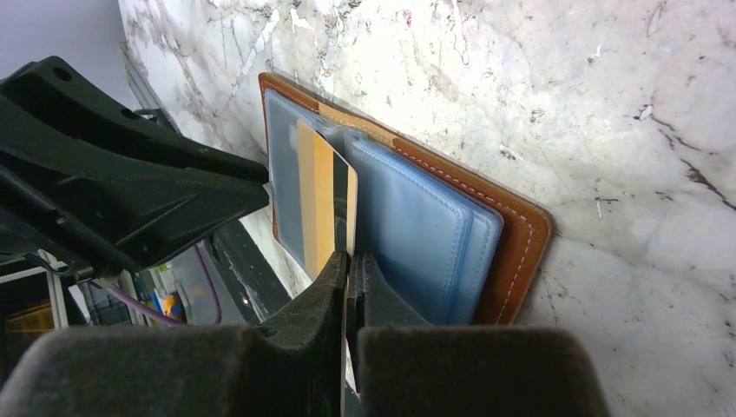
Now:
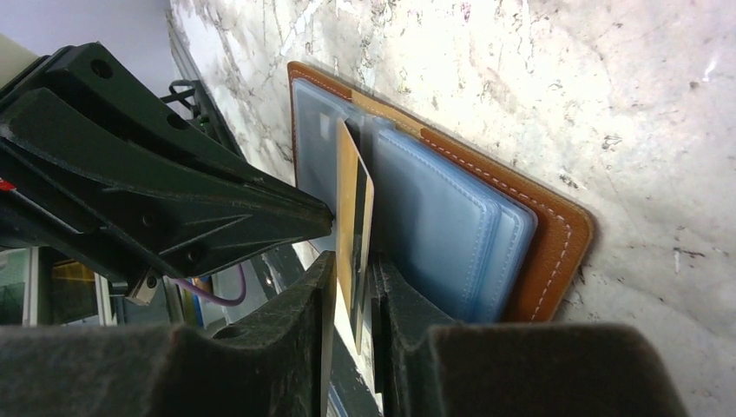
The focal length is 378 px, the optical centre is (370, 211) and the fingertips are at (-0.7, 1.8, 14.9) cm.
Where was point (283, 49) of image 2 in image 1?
[244, 69]
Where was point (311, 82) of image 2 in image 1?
[280, 94]
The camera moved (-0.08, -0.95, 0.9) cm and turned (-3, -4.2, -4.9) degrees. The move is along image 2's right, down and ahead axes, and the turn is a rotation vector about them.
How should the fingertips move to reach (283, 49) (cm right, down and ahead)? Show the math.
In image 1: (244, 69)
Lens distortion: small
With the camera's turn undone = (244, 69) rotated by (3, 4.2, 4.9) degrees = (285, 40)
Disparity in y = 40 - 49 = -9 px, too small to triangulate
Depth by eye: about 21.0 cm
Right of the camera = (x - centre x) * depth / focal length = (283 - 370) * 21.0 / 378 = -4.8 cm
Down from the camera = (y - centre y) * depth / focal length = (49 - 211) * 21.0 / 378 = -9.0 cm
From the fingertips = (right, down, depth) - fingertips = (-4.8, -9.0, 21.0) - (-0.7, 1.8, 14.9) = (-4.1, -10.8, 6.1) cm
Between the fingers? no
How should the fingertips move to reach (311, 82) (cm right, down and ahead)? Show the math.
In image 1: (280, 94)
Lens distortion: small
With the camera's turn undone = (280, 94) rotated by (3, 4.2, 4.9) degrees = (319, 68)
Disparity in y = 68 - 82 = -14 px
Pixels from centre = 68 - 211 = -143 px
Depth = (focal length * move down - pixels from centre * move ahead) / disparity = (378 * (-0.95) - (-143) * 0.9) / (-14) = (-359.1 - (-128.7)) / (-14) = -230.4 / (-14) = 16.5 cm
Right of the camera = (x - centre x) * depth / focal length = (311 - 370) * 16.5 / 378 = -2.6 cm
Down from the camera = (y - centre y) * depth / focal length = (82 - 211) * 16.5 / 378 = -5.6 cm
From the fingertips = (right, down, depth) - fingertips = (-2.6, -5.6, 16.5) - (-0.7, 1.8, 14.9) = (-1.9, -7.4, 1.6) cm
Between the fingers? no
